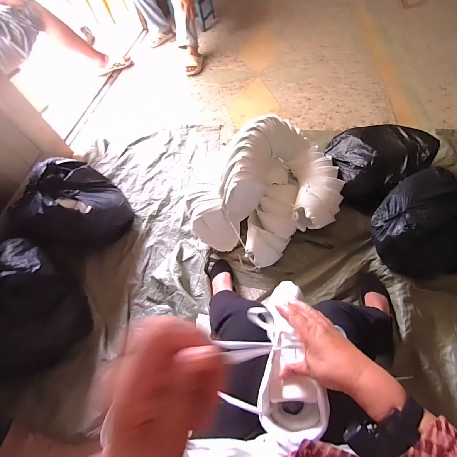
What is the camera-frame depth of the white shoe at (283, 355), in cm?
47.0
